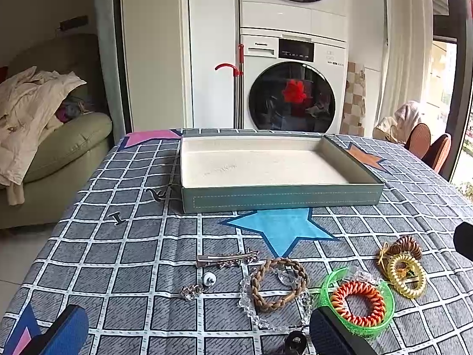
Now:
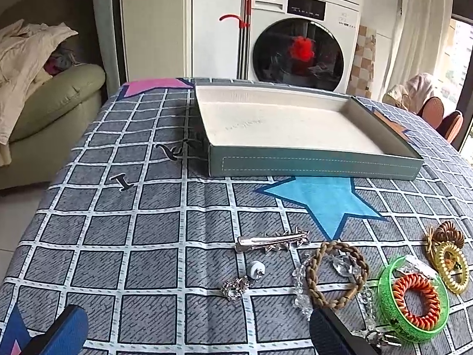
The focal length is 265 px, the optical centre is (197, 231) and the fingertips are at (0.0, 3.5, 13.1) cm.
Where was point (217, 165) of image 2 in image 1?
[189, 203]
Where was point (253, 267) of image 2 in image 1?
[206, 277]
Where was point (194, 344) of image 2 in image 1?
[157, 330]
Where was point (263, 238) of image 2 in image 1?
[218, 257]
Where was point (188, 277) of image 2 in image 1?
[158, 284]
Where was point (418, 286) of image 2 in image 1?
[361, 291]
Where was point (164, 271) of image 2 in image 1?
[141, 281]
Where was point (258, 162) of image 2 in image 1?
[225, 199]
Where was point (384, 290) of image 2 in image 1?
[322, 295]
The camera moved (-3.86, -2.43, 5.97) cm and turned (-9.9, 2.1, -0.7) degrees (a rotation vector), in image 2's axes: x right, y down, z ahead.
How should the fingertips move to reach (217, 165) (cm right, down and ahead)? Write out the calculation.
Same point in image 1: (189, 203)
Lens distortion: small
Without the rotation = (189, 203) rotated by (9.9, -2.1, 0.7) degrees = (179, 155)
Shift in x = 179 − 217 = -38 px
Pixels from centre = 179 − 197 = -18 px
Depth = (focal length × move right − pixels from centre × move ahead) / shift = (265 × (-3.86) − (-18) × 5.97) / (-38) = (-1022.9 − (-107.46)) / (-38) = -915.44 / (-38) = 24.1 cm
Right of the camera ≈ 1.9 cm
Down from the camera ≈ -6.1 cm
Offset = (right, down, depth) − fingertips = (1.9, -6.1, 24.1) − (0.0, 3.5, 13.1) = (1.9, -9.6, 11.0) cm
Between the fingers? no
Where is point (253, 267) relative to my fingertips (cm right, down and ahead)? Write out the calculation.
Same point in image 1: (206, 277)
Lens distortion: small
Without the rotation = (206, 277) rotated by (9.9, -2.1, 0.7) degrees = (196, 231)
Shift in x = 196 − 253 = -57 px
Pixels from centre = 196 − 197 = -1 px
Depth = (focal length × move right − pixels from centre × move ahead) / shift = (265 × (-3.86) − (-1) × 5.97) / (-57) = (-1022.9 − (-5.97)) / (-57) = -1016.93 / (-57) = 17.8 cm
Right of the camera = (x − centre x) × depth / focal length = (253 − 197) × 17.8 / 265 = 3.8 cm
Down from the camera = (y − centre y) × depth / focal length = (267 − 231) × 17.8 / 265 = 2.4 cm
Offset = (right, down, depth) − fingertips = (3.8, 2.4, 17.8) − (0.0, 3.5, 13.1) = (3.8, -1.1, 4.7) cm
Between the fingers? no
